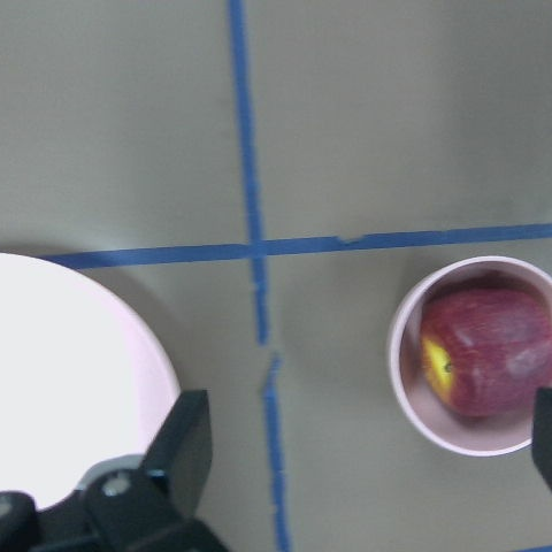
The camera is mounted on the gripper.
the apple forward separation from the jaw tips along the approach axis ... 14.1 cm
the apple L/R of the gripper ... right
